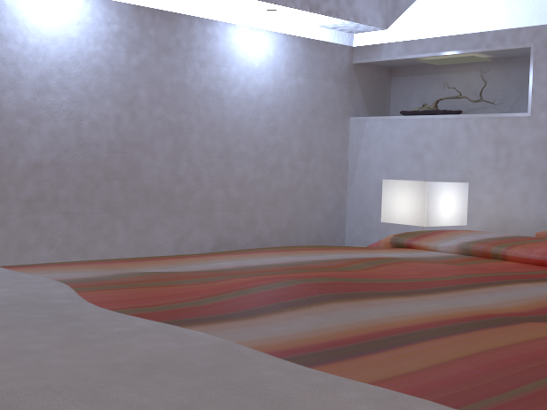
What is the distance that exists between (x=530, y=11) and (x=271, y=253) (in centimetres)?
193

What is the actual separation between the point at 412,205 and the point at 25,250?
143cm

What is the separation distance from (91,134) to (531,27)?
181 centimetres

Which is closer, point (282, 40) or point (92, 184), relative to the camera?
point (92, 184)

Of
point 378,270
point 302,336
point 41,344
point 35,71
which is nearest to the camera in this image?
point 41,344

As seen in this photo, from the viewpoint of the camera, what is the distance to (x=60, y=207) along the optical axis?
2973mm

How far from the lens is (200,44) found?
131 inches

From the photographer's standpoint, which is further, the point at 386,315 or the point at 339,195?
the point at 339,195

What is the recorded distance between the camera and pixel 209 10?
11.0ft

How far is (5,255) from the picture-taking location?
2853 millimetres

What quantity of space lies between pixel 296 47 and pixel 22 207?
1.49 metres

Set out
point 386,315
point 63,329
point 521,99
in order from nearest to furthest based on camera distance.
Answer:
point 63,329 → point 386,315 → point 521,99

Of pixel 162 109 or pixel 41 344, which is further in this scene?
pixel 162 109

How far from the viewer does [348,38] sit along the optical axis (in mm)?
3898

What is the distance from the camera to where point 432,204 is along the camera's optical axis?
2919 millimetres

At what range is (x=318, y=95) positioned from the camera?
12.4ft

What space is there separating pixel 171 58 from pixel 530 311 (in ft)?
7.58

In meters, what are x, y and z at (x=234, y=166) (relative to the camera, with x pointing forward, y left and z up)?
(3.49, 0.17, 0.17)

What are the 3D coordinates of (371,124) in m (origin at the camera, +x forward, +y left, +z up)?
(3.83, -0.48, 0.40)

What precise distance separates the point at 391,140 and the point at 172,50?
1.15m

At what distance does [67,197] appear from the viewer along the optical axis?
2.99 m

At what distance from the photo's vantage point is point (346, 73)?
3.90 metres

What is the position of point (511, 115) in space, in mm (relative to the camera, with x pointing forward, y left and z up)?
(3230, -992, 374)
